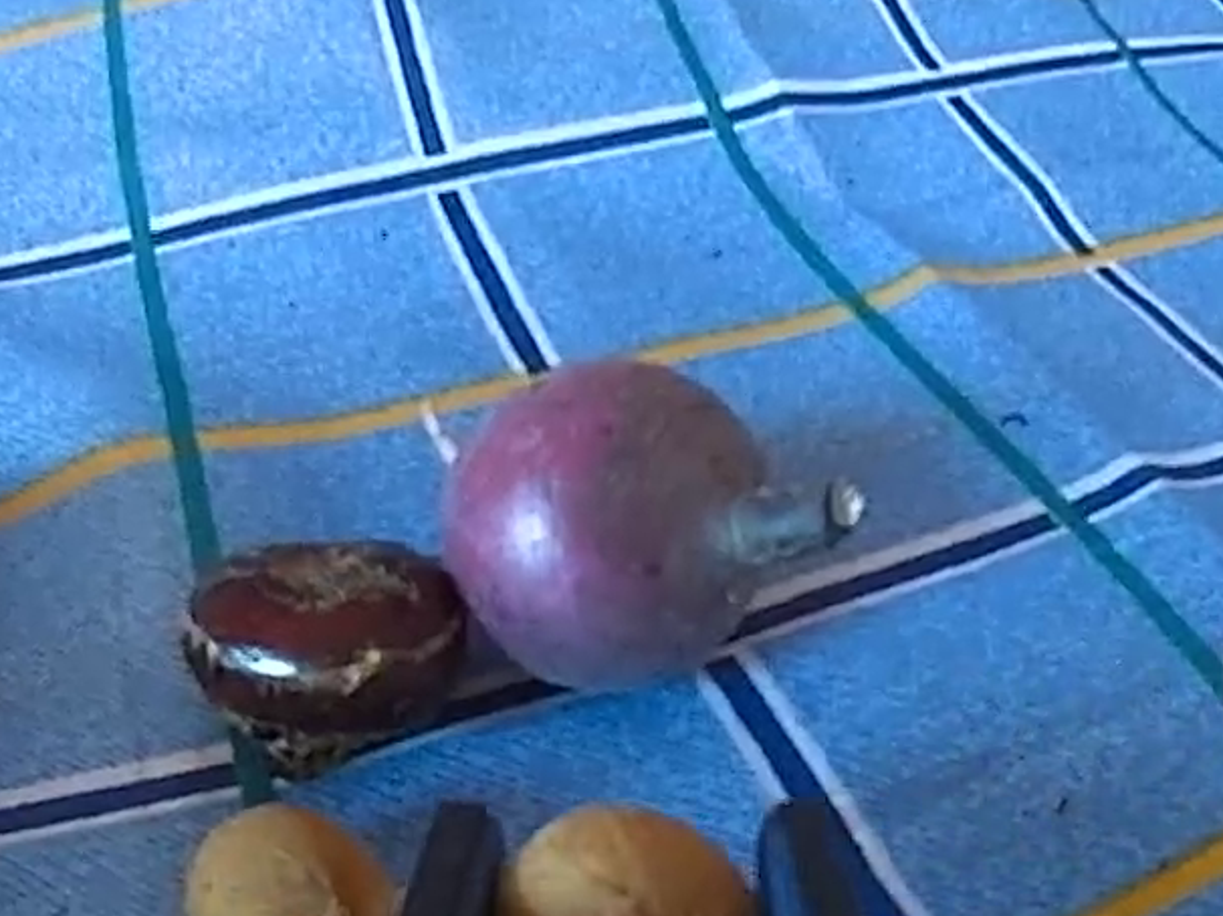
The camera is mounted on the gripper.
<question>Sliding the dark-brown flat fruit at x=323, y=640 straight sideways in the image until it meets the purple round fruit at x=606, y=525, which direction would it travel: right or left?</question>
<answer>Right</answer>
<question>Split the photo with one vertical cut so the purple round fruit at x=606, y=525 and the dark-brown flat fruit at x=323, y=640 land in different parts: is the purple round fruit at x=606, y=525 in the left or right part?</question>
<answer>Right</answer>
